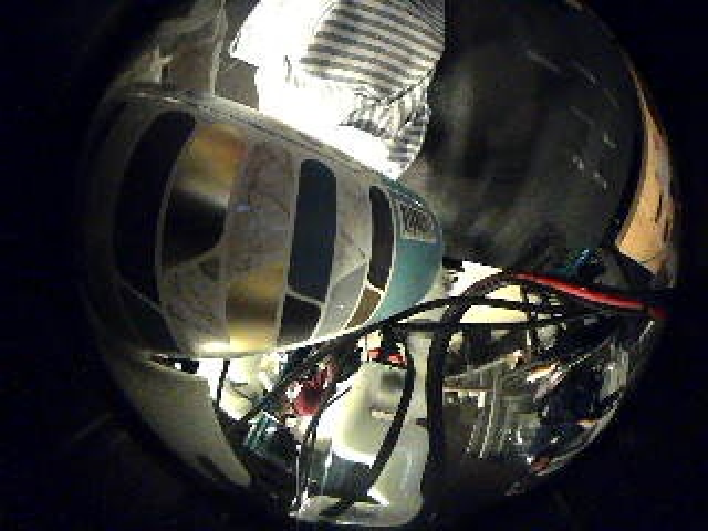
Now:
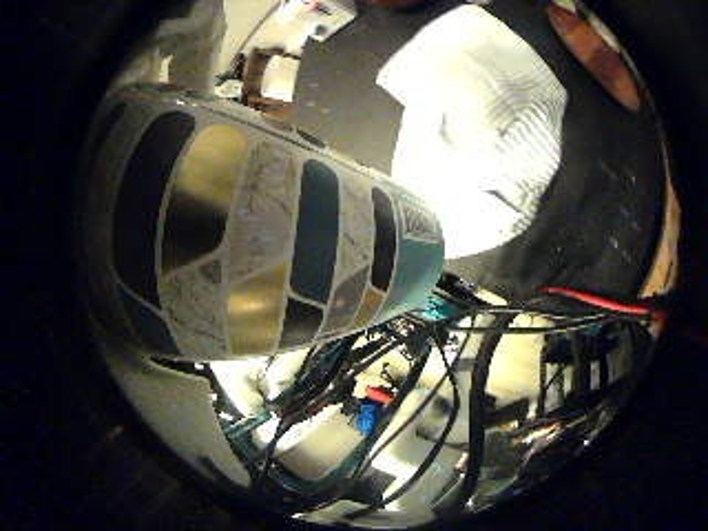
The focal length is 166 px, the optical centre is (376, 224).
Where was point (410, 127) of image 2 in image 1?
[263, 86]
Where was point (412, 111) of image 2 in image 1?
[262, 70]
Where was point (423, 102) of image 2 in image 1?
[269, 56]
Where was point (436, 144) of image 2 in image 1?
[286, 93]
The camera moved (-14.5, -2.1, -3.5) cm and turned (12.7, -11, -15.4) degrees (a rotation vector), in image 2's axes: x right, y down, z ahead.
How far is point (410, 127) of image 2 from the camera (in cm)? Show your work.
In image 1: (263, 86)
Lens distortion: too large to triangulate
Depth ≈ 28.8 cm
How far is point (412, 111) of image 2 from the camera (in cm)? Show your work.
In image 1: (262, 70)
Lens distortion: too large to triangulate
Depth ≈ 27.6 cm
